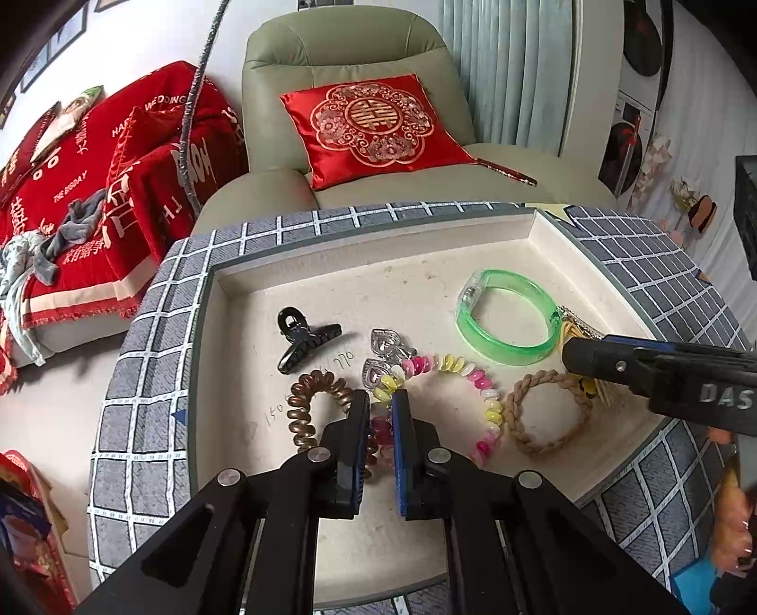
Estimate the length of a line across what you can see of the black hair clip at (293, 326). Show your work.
Real size ≈ 2.9 cm
Edges: (281, 310), (311, 350)
Size in the image = √((311 - 281)² + (350 - 310)²) = 50 px
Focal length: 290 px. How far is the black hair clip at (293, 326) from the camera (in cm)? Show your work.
Distance from the camera = focal length · real size / size in the image = 290 · 2.9 / 50 = 16.8 cm
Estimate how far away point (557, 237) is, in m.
0.222
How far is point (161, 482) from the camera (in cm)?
11.8
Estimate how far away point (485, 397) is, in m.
0.151
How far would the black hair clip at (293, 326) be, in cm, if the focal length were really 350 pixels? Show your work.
Distance from the camera = focal length · real size / size in the image = 350 · 2.9 / 50 = 20.3 cm
